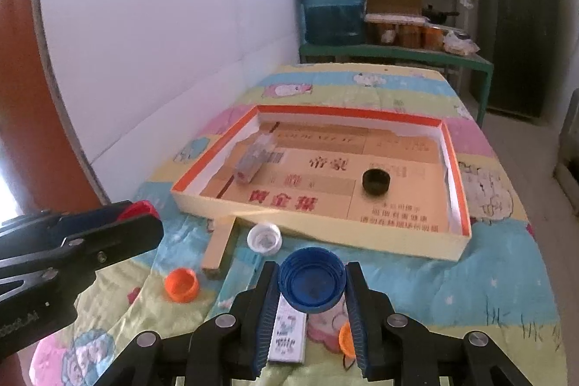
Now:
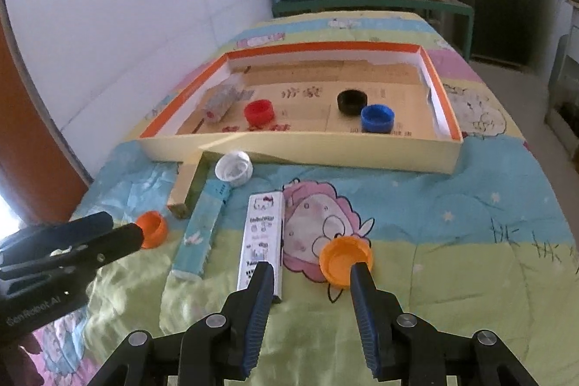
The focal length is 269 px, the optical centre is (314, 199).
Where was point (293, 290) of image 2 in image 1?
[314, 357]
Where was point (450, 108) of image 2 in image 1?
[463, 196]
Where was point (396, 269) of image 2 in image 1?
hidden
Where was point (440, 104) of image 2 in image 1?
[455, 190]
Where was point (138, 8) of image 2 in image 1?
[174, 45]
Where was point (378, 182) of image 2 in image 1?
[393, 267]
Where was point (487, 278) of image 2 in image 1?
hidden
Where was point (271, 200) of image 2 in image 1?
hidden
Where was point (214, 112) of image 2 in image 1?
[244, 174]
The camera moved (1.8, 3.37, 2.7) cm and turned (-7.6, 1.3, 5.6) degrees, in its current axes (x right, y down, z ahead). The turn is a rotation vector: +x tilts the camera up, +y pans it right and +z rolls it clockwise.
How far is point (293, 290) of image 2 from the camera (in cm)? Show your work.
Same point in image 1: (314, 357)
Lens distortion: too large to triangulate
Depth: about 15.1 cm
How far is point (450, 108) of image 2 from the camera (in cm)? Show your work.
Same point in image 1: (463, 196)
Lens distortion: too large to triangulate
Depth: about 20.1 cm
